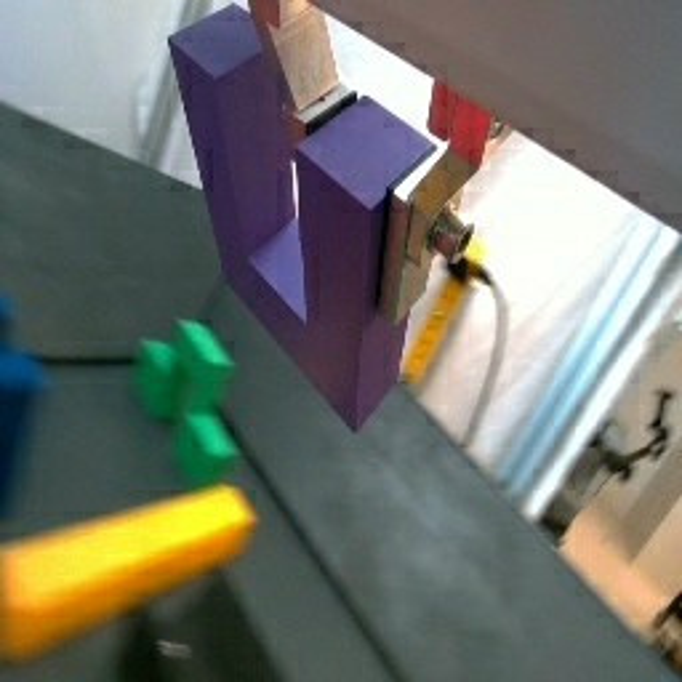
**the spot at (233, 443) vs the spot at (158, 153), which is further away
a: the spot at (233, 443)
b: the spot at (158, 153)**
b: the spot at (158, 153)

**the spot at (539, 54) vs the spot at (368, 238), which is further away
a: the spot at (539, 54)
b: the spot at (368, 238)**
b: the spot at (368, 238)

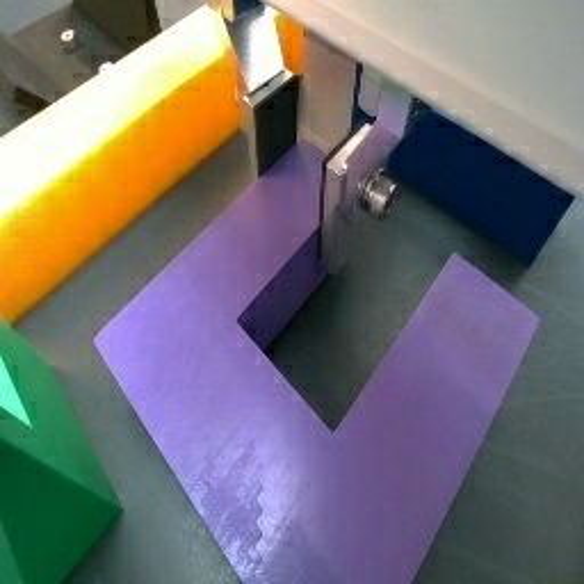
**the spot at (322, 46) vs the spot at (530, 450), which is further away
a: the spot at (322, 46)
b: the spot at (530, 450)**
a: the spot at (322, 46)

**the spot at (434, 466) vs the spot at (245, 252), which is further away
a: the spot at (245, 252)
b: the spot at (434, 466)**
a: the spot at (245, 252)

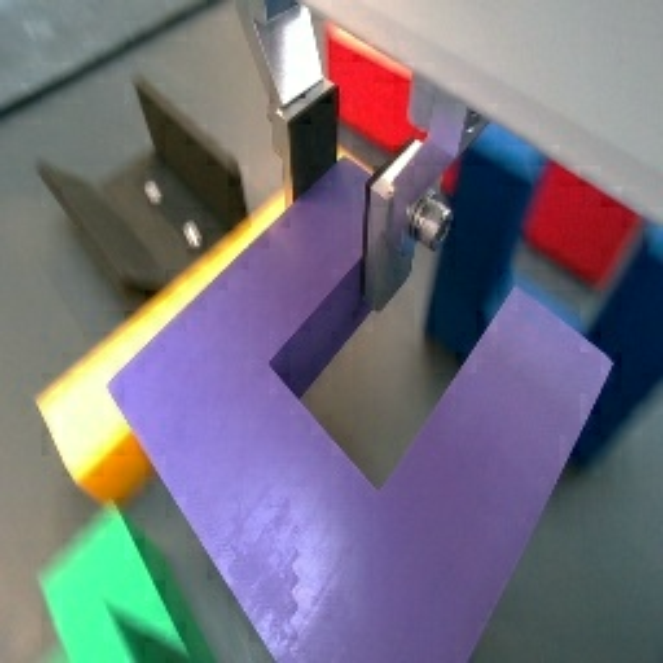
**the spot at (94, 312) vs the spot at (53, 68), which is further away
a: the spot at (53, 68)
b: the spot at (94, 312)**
a: the spot at (53, 68)

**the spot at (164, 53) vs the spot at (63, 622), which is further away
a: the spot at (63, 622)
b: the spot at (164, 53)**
b: the spot at (164, 53)

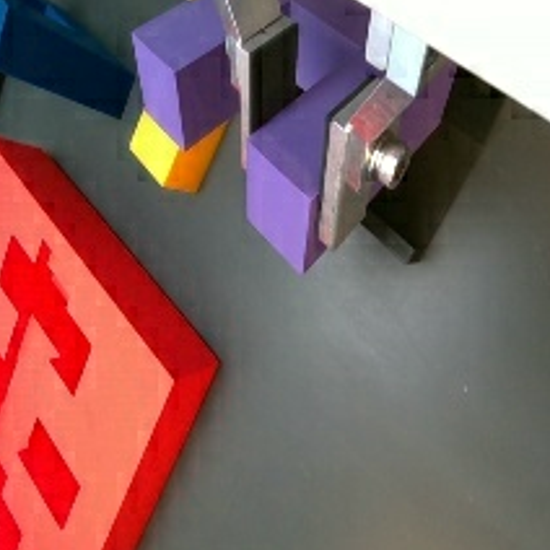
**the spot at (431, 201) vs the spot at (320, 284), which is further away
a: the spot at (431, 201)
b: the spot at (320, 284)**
b: the spot at (320, 284)

